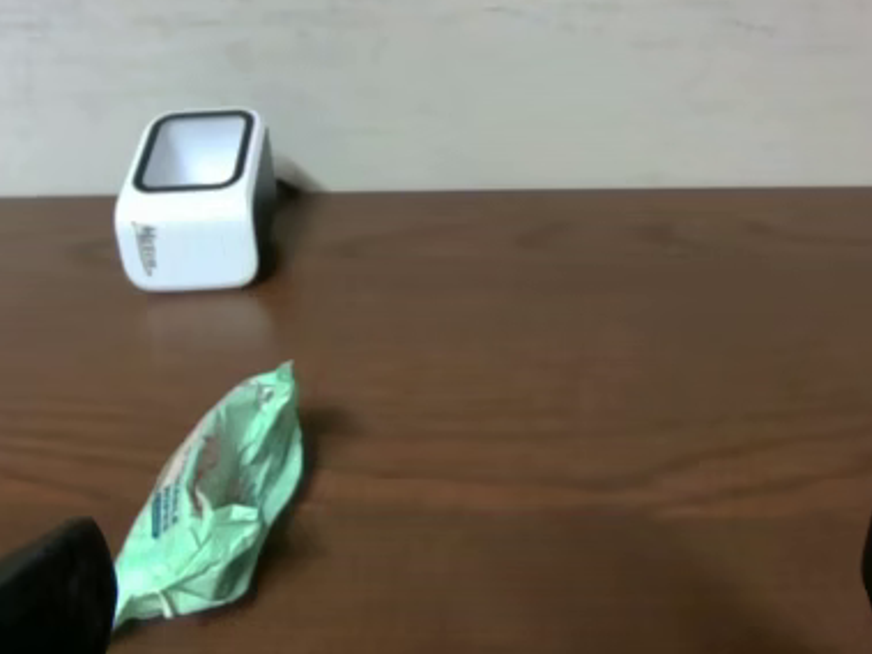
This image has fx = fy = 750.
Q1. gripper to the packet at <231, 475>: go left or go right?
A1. Pretty sure it's left.

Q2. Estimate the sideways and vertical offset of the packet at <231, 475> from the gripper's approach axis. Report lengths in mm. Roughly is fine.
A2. Shift 95 mm left and 111 mm down.

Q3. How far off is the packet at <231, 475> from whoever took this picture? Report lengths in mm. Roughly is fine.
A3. Roughly 290 mm from the viewpoint.

